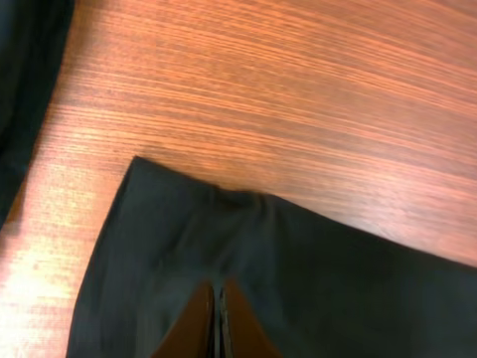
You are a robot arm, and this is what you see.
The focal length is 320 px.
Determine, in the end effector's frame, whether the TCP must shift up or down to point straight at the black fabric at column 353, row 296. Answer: Down.
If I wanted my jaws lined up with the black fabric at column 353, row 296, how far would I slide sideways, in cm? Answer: 11.7 cm to the right.
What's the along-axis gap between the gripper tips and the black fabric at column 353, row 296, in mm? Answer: 136 mm.
